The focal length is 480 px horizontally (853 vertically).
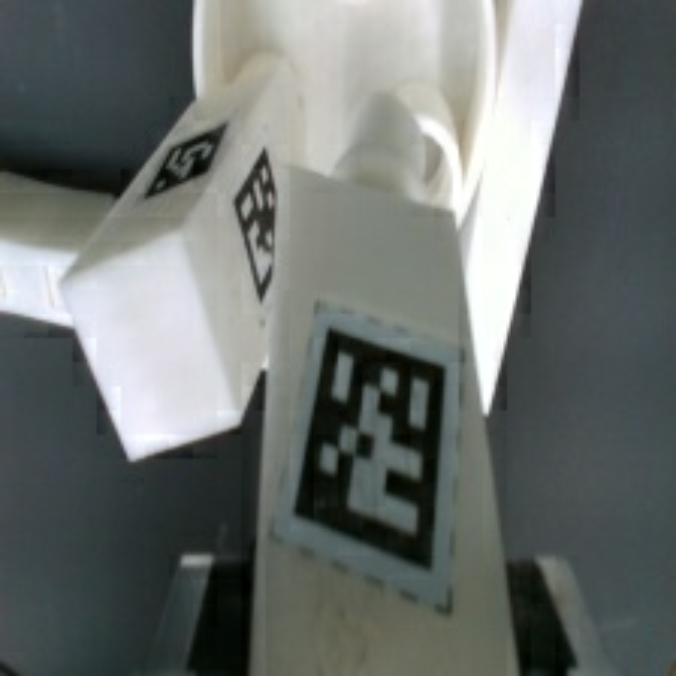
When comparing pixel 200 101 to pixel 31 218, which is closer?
pixel 200 101

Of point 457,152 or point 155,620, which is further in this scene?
point 155,620

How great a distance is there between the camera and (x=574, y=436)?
243 mm

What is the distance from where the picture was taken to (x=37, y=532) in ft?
0.991

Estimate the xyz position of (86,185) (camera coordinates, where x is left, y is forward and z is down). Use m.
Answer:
(0.116, 0.217, -0.037)

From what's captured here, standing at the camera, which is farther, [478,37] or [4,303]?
[4,303]

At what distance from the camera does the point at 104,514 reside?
29.1 cm

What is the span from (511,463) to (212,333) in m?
0.181

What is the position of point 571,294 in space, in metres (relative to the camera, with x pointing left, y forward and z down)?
(-0.103, 0.216, -0.010)

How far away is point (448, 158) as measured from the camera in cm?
17.2

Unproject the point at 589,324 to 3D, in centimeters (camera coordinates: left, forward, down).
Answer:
(-11.4, 22.1, -0.2)

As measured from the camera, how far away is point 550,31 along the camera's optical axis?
0.496ft

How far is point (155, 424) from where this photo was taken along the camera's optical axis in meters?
0.136

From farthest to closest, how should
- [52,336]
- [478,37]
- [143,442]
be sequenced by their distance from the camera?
1. [52,336]
2. [478,37]
3. [143,442]

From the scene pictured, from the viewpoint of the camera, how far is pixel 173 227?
122 millimetres

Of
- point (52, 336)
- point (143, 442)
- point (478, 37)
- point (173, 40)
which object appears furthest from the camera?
point (52, 336)

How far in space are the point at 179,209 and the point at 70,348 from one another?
0.159m

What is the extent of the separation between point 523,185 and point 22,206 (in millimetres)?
199

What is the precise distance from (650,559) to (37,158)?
1.096 ft

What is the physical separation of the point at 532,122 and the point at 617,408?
11.9 centimetres

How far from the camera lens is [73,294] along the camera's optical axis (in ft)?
0.412

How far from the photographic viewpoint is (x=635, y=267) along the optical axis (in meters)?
0.209

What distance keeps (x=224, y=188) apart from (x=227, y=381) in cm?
3.1
